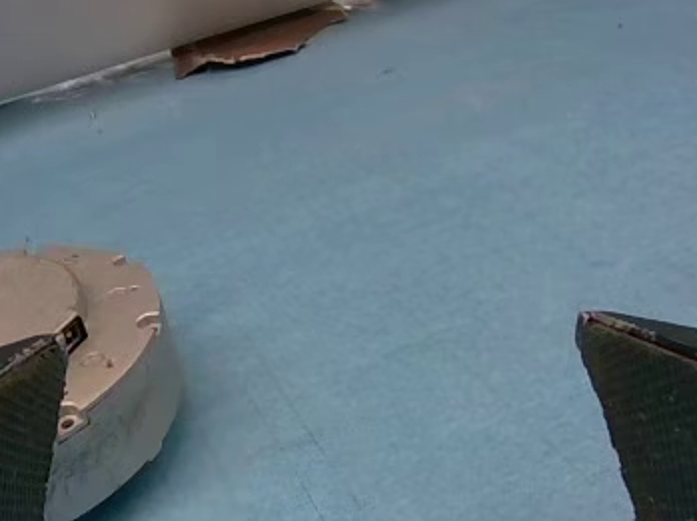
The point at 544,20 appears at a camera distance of 453mm.
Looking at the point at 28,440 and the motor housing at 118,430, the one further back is the motor housing at 118,430.
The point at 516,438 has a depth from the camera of 210mm.
